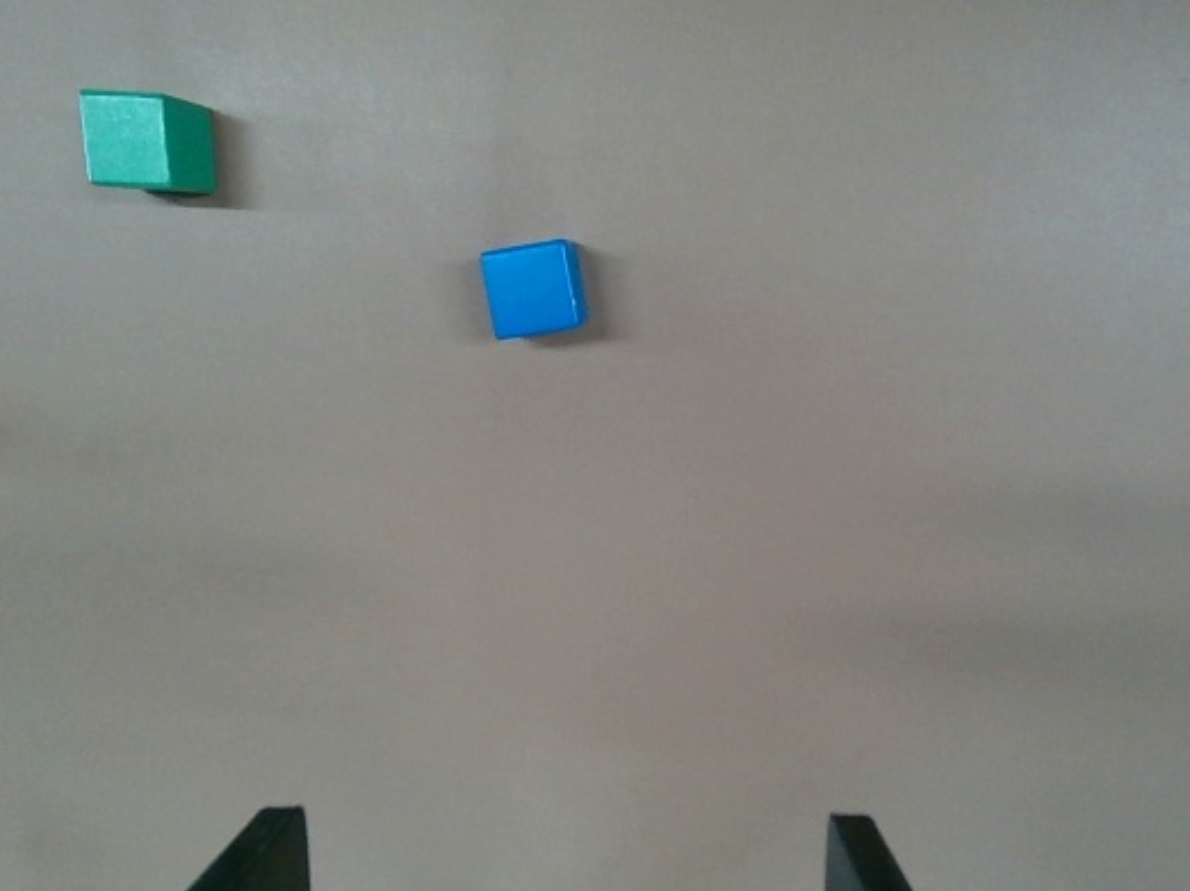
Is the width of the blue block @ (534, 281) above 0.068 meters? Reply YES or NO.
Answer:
NO
